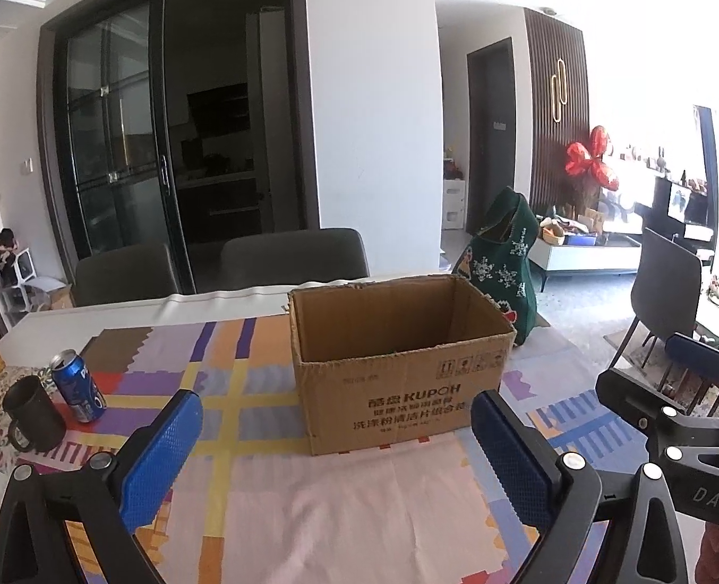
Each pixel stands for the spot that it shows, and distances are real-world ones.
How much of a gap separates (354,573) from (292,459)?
0.160 metres

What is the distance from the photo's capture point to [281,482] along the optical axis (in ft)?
1.031

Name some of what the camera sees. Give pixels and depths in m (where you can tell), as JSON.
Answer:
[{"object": "patterned tablecloth", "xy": [288, 523], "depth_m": 0.268}, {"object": "blue soda can", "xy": [78, 387], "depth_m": 0.323}, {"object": "open cardboard box", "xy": [394, 395], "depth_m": 0.317}, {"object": "dark mug", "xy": [33, 422]}]

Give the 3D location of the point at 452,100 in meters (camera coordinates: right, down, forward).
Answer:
(1.153, -2.310, 3.345)

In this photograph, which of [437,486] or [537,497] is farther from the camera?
[437,486]

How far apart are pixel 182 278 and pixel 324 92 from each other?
1.189 meters

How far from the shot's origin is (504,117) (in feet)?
8.934

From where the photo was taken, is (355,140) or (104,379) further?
(355,140)

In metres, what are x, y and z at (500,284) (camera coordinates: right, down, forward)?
(0.227, -0.012, 0.491)

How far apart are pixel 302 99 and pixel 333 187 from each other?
1.396ft

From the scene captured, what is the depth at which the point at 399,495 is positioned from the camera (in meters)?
0.302

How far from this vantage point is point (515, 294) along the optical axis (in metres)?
0.487

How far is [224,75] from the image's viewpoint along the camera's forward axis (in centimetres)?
257.5

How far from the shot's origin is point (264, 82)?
1.318 m

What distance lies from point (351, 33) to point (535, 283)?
2.182 m

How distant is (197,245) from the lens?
324.1 cm

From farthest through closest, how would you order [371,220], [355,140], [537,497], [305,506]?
1. [371,220]
2. [355,140]
3. [305,506]
4. [537,497]

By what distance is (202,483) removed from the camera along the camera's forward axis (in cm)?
30.0
